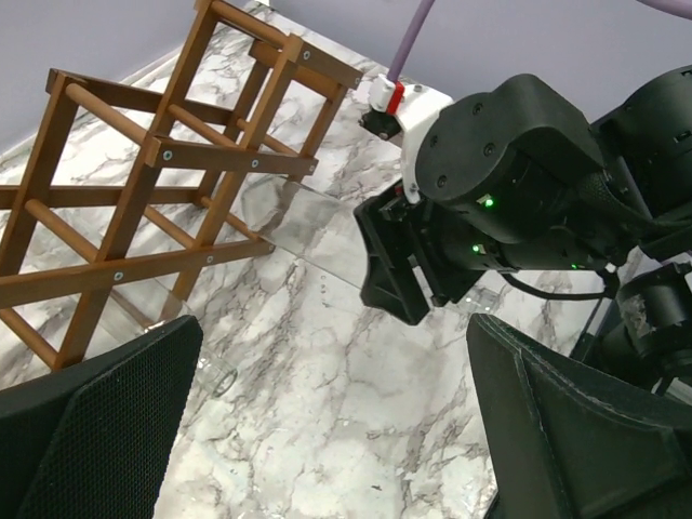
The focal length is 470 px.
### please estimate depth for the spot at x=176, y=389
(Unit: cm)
~12.9 cm.

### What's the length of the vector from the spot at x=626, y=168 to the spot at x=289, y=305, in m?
~0.369 m.

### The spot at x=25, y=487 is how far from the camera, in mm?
~70 mm.

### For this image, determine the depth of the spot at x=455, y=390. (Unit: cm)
~48.1 cm.

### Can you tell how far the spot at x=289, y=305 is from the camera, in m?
~0.528 m.

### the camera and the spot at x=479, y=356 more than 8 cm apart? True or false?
True.

